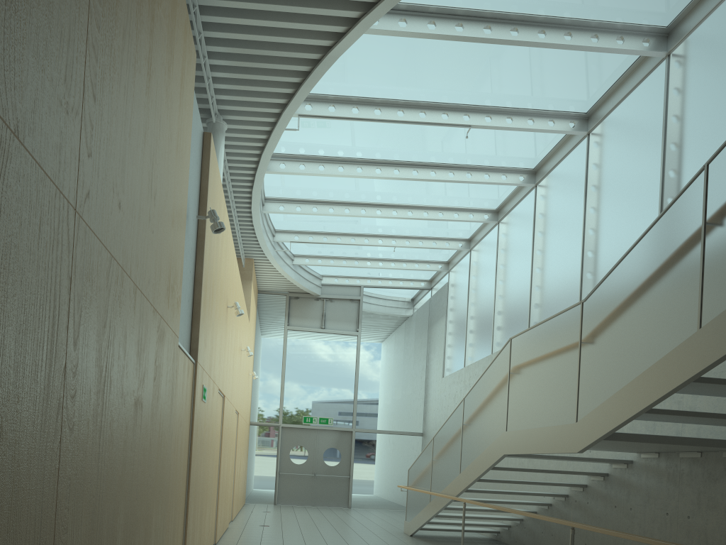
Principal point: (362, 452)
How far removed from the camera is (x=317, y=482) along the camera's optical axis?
16.3 m

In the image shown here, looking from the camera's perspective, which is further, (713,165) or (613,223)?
(613,223)

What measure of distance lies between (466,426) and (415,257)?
8.16 metres

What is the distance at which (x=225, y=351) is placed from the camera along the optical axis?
7869mm

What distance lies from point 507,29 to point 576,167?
2.76 metres

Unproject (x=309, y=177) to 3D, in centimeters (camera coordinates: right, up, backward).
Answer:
(-90, 462, -1013)

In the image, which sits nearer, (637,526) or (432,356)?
(637,526)

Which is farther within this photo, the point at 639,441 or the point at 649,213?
the point at 649,213

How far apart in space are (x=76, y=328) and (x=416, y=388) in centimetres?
1473

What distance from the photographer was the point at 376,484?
54.0ft

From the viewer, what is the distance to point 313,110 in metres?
7.75

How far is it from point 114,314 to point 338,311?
14.1 meters

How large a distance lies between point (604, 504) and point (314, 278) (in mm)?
10906

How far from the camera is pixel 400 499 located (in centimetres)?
1654

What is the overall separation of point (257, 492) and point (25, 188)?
14.5 metres

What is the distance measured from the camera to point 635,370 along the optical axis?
13.6 ft

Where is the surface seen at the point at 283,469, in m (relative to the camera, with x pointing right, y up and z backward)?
(-2.12, -0.44, -16.15)

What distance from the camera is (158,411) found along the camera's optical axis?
148 inches

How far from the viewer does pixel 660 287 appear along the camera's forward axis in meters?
3.93

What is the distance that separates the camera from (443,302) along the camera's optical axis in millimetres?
15268

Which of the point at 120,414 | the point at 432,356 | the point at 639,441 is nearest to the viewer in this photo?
the point at 120,414

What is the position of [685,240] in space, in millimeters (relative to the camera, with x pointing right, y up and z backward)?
(1985, 1309, -3710)

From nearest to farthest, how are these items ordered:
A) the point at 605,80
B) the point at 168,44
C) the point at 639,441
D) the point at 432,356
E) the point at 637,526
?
1. the point at 168,44
2. the point at 639,441
3. the point at 637,526
4. the point at 605,80
5. the point at 432,356
